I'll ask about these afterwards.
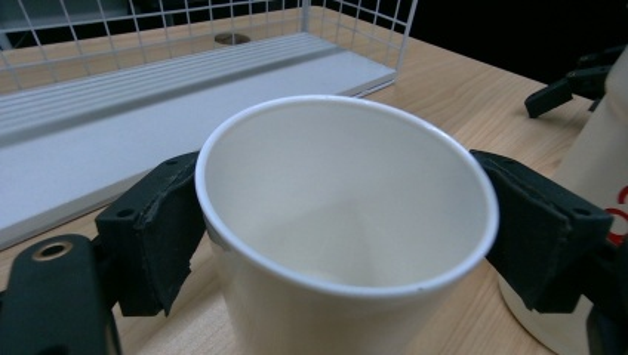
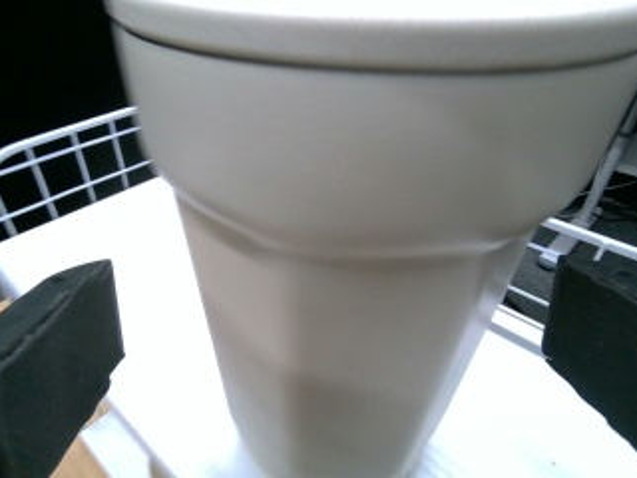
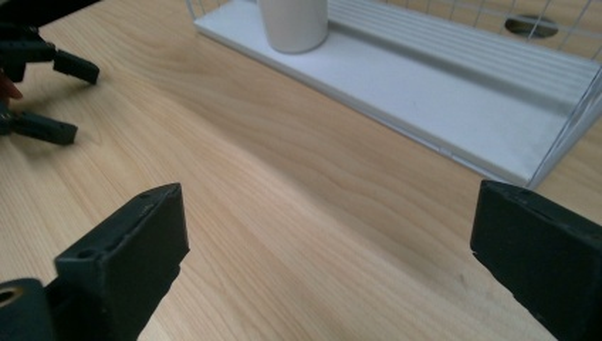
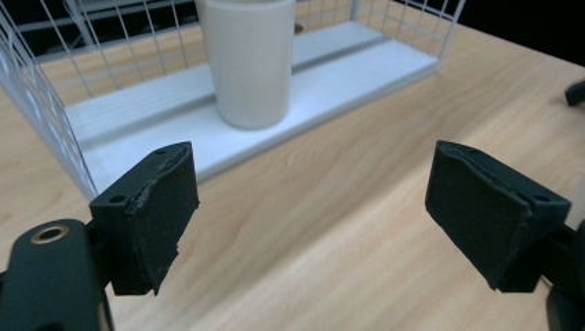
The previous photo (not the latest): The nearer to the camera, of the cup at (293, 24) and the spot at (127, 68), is the cup at (293, 24).
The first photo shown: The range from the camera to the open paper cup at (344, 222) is 4.9 inches.
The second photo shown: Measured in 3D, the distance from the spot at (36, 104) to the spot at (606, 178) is 76.1 inches.
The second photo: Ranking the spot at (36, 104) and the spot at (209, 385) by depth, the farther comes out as the spot at (36, 104).
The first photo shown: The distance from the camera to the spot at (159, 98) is 11.1 inches.
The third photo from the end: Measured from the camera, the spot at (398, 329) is 3.7 inches away.
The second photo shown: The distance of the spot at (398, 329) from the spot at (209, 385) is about 4.5 inches.
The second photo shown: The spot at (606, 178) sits 64.6 inches from the camera.
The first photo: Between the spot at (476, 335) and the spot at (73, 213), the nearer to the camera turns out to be the spot at (476, 335).
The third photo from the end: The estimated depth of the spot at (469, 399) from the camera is 7.2 inches.
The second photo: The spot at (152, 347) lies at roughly 7.6 inches from the camera.
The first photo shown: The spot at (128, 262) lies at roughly 2.7 inches from the camera.
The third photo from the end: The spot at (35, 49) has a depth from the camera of 44.8 inches.
